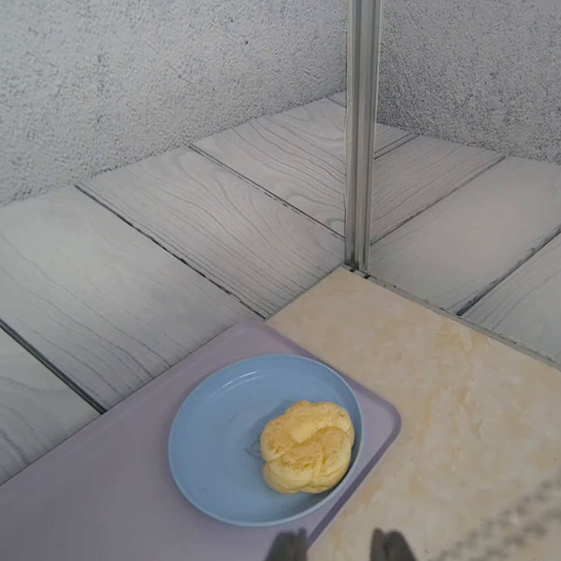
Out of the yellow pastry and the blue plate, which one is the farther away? blue plate
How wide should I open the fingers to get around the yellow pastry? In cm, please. 8.5
